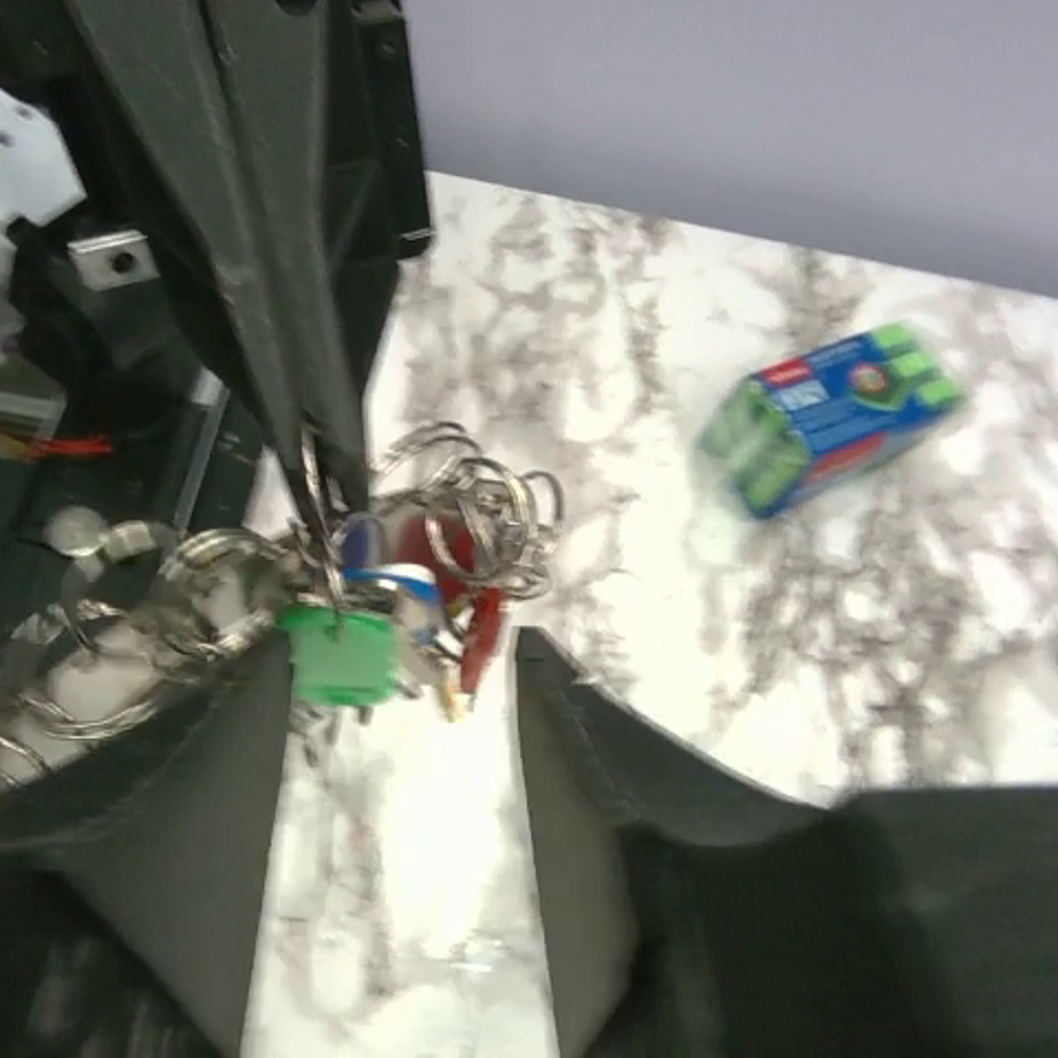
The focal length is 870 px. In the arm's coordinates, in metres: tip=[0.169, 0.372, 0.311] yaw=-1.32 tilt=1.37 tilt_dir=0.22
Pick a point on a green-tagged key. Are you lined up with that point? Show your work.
Green-tagged key: at (344, 655)
Where the gripper would land if it went straight down: (400, 648)
Error right in the picture ≈ -0.009 m
Error up in the picture ≈ -0.002 m
Picture right, in the arm's axes = (cos(yaw), sin(yaw)) = (cos(-1.32), sin(-1.32)) = (0.248, -0.969)
Picture up, in the arm's axes = (-sin(yaw), cos(yaw)) = (0.969, 0.248)
Move = error right × picture right + error up × picture up = -0.009 × (0.248, -0.969) + (-0.002) × (0.969, 0.248) = (-0.004, 0.008) m
New position = tip + move = (0.169, 0.372) + (-0.004, 0.008) = (0.165, 0.380) m
Distance to move = √((-0.004)² + 0.008²) = 0.009 m
Lined up (within 0.02 m)? 0.009 < 0.02, so yes
